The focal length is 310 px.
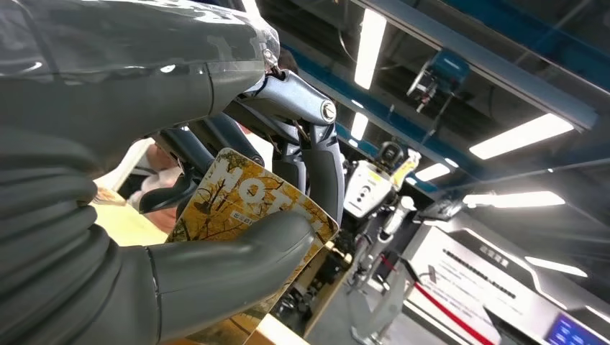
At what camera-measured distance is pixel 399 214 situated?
2.269 m

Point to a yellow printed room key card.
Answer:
(244, 208)
